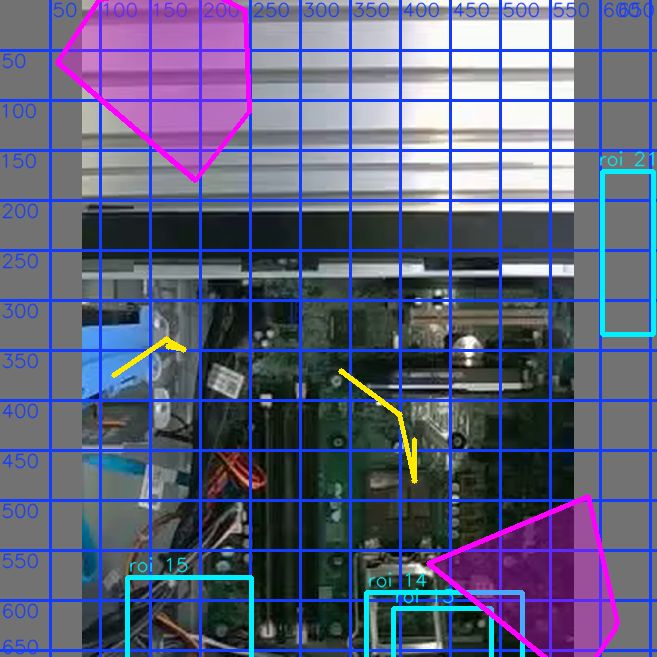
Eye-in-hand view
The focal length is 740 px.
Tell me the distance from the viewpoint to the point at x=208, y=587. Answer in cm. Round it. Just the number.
46
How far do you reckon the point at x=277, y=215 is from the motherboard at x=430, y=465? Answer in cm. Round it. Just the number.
24
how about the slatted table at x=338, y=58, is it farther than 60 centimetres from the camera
No.
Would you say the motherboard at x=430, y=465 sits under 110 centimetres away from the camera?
Yes.
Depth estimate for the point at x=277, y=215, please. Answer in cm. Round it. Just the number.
30
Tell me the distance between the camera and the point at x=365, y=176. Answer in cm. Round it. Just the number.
48
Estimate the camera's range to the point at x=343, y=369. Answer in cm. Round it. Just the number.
46
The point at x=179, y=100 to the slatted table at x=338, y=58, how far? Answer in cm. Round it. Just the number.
11
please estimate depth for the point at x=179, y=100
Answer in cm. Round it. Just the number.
46
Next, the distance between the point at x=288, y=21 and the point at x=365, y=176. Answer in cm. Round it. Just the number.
11
